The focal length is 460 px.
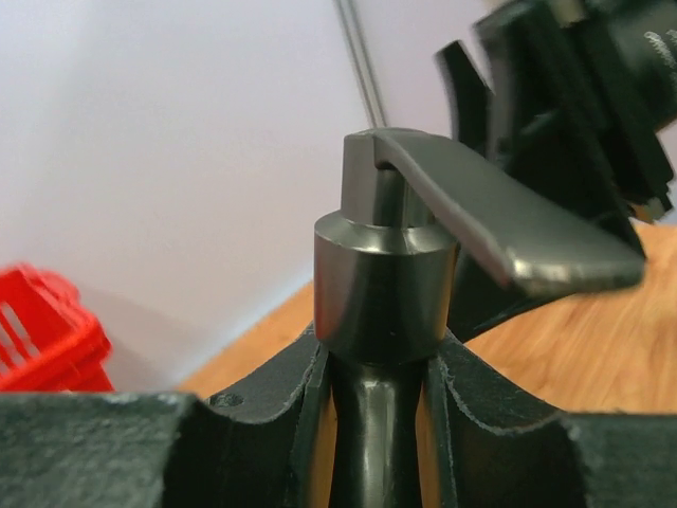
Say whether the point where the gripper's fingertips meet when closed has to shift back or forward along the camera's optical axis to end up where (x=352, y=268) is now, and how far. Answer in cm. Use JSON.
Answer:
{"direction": "back", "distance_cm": 5.9}

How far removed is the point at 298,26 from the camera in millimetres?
804

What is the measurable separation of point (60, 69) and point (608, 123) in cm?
62.5

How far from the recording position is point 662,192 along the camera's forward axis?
152mm

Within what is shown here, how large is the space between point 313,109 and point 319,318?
785 millimetres

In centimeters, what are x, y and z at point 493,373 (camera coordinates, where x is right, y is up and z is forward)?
(3.2, -2.4, 9.0)

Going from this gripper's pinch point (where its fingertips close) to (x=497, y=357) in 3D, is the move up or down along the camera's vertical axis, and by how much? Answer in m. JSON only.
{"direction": "down", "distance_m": 0.096}

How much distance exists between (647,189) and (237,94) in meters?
0.677

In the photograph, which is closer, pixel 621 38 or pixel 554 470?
pixel 554 470

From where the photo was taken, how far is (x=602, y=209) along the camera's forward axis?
151mm

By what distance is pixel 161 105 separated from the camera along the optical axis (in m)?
0.655

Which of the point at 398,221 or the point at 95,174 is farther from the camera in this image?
the point at 95,174

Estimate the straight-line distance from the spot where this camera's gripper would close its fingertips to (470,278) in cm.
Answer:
4.1

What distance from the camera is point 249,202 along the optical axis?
757 mm

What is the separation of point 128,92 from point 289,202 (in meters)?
0.293

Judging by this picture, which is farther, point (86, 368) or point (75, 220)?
point (75, 220)

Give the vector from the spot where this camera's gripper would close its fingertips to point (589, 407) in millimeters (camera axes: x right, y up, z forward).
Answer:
(215, -121, 244)

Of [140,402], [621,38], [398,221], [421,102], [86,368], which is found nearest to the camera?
[140,402]

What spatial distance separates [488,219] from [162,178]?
2.182 ft

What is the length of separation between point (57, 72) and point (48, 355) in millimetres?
428

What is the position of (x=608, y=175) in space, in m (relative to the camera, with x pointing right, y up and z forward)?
(0.088, 0.026, 0.141)

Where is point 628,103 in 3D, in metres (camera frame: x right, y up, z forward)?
(0.095, 0.050, 0.141)

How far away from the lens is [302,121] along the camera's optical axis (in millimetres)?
820

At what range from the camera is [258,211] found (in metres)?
0.770

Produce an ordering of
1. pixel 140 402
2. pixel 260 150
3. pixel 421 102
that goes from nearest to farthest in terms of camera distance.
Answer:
pixel 140 402, pixel 260 150, pixel 421 102

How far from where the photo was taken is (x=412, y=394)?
0.098 metres

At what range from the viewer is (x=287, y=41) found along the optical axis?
2.589 ft
